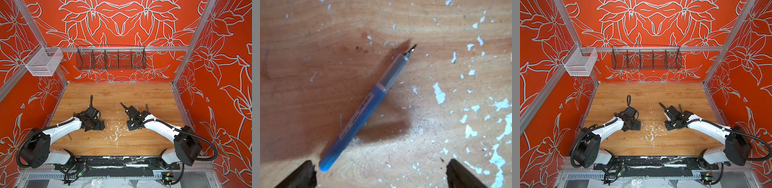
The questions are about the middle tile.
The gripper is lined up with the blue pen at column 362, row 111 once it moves 1 cm to the left and 3 cm up.
